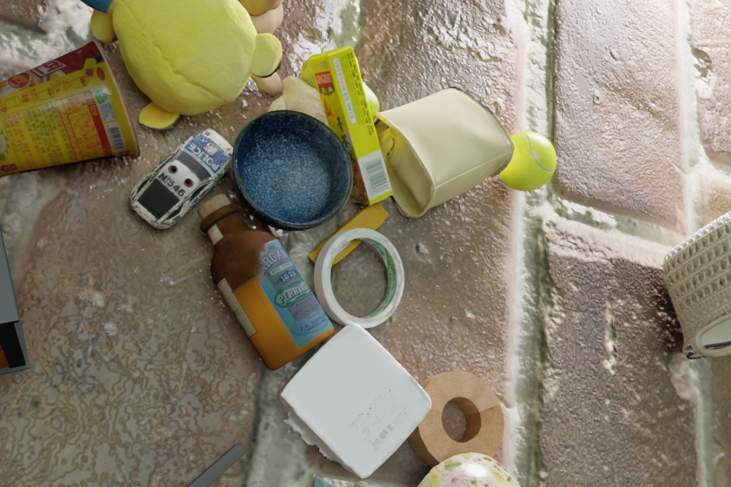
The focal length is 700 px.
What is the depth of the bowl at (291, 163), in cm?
65.5
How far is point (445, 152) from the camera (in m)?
0.684
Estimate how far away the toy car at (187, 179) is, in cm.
62.9
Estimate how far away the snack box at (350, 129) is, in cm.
67.4
